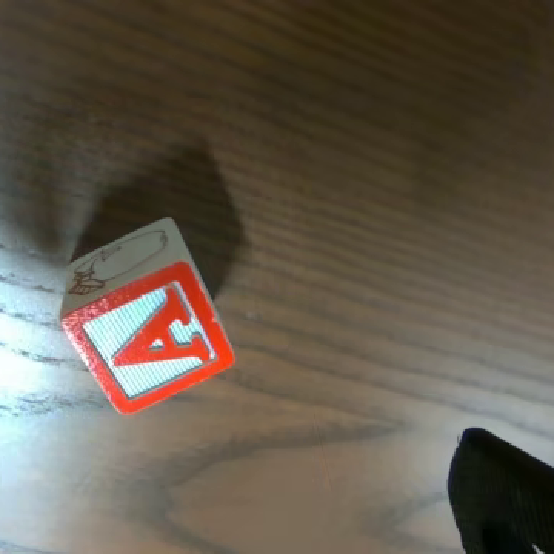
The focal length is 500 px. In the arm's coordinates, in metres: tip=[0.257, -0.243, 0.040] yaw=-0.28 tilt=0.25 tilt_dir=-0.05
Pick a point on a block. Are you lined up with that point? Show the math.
Block: pixel (143, 330)
Spot straight below the gripper: (190, 386)
Gap right in the picture ≈ -0.010 m
Gap up in the picture ≈ 0.016 m
Picture right, in the arm's axes = (cos(yaw), sin(yaw)) = (cos(-0.28), sin(-0.28)) = (0.961, -0.276)
Picture up, in the arm's axes = (-sin(yaw), cos(yaw)) = (0.276, 0.961)
Move = gap right · picture right + gap up · picture up = -0.010 · (0.961, -0.276) + 0.016 · (0.276, 0.961) = (-0.005, 0.018) m
Goal = tip + move = (0.257, -0.243) + (-0.005, 0.018) = (0.252, -0.225) m
Distance to move = √((-0.005)² + 0.018²) = 0.019 m
Lined up (within 0.02 m)? 0.019 < 0.02, so yes
